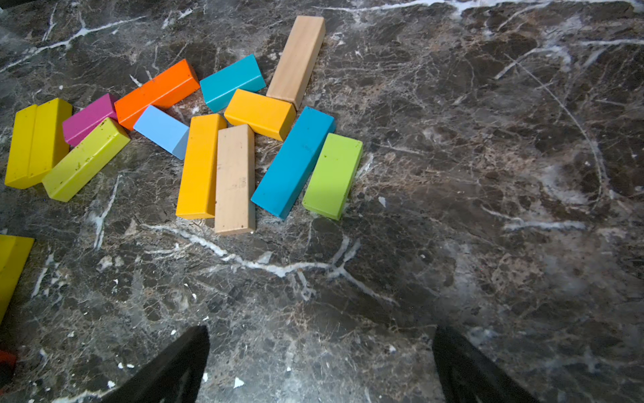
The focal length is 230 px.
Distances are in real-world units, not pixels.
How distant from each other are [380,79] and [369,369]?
8.63 inches

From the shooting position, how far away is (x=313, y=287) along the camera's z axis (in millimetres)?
171

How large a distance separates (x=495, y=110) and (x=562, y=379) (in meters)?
0.174

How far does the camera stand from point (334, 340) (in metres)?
0.160

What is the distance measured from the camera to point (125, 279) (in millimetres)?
201

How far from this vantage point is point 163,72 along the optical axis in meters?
0.241

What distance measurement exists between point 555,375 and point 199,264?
0.255 metres

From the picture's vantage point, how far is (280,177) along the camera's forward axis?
0.184 metres

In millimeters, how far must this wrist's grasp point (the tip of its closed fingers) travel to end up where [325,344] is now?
76

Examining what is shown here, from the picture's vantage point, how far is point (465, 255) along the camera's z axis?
6.25 inches

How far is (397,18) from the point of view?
8.76 inches

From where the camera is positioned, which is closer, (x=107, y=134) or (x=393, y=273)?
(x=393, y=273)

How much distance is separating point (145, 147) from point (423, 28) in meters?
0.300

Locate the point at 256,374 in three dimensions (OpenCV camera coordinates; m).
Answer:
(-0.045, 0.112, 0.163)

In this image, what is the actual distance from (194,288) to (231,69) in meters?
0.194

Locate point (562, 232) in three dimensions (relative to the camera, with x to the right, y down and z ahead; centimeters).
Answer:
(16.4, 1.6, 15.2)

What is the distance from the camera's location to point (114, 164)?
0.786 feet

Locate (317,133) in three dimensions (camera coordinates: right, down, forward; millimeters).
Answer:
(-1, -57, 188)

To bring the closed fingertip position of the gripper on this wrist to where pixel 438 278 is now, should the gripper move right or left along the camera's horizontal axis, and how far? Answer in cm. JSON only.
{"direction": "right", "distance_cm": 8.3}

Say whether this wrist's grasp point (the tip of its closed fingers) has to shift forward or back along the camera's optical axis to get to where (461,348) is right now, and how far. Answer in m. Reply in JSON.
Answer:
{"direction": "back", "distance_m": 0.017}

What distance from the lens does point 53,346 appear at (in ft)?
0.644

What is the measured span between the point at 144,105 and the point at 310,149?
0.619 feet

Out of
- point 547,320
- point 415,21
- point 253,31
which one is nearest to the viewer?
point 547,320

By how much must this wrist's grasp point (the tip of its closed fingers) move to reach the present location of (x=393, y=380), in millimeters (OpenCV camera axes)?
(48, 55, 52)

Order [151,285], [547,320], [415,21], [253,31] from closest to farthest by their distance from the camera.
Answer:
[547,320]
[151,285]
[415,21]
[253,31]

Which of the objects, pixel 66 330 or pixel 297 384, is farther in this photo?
pixel 66 330
